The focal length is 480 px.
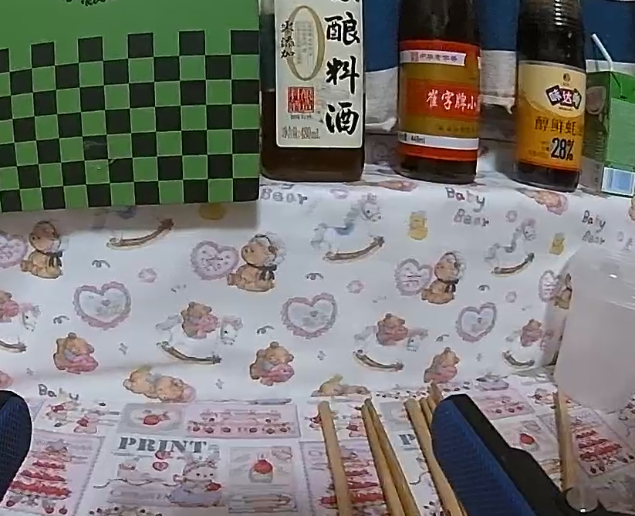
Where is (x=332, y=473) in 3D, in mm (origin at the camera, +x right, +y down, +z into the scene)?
(12, 123, 253)

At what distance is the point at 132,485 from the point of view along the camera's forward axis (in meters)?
0.225

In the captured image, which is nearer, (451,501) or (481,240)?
(451,501)

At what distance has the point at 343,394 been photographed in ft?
1.099

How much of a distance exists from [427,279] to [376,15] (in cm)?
19.5

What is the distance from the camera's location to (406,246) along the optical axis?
1.015 ft

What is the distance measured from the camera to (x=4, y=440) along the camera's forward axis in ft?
0.258

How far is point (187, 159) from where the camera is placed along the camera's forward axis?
0.786ft

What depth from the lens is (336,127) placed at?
306 millimetres

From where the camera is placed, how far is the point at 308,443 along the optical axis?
0.920 ft

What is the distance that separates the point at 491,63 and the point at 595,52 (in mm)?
144

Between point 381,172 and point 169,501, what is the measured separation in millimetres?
267

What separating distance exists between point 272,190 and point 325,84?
0.080 meters

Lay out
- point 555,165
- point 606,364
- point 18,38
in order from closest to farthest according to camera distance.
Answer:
point 18,38, point 606,364, point 555,165

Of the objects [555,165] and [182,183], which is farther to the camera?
[555,165]

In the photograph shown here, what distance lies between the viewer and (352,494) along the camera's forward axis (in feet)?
0.781

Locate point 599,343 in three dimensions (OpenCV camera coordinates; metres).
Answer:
(0.213, 0.061, 0.304)

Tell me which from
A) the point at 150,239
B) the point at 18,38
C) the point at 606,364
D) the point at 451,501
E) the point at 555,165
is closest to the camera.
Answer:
the point at 18,38

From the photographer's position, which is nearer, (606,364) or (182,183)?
(182,183)

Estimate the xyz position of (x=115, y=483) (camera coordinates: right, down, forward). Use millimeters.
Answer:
(-107, 127, 224)

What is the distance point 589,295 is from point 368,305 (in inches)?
6.67

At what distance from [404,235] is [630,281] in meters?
0.221

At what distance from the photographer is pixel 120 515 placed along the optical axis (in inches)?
7.93
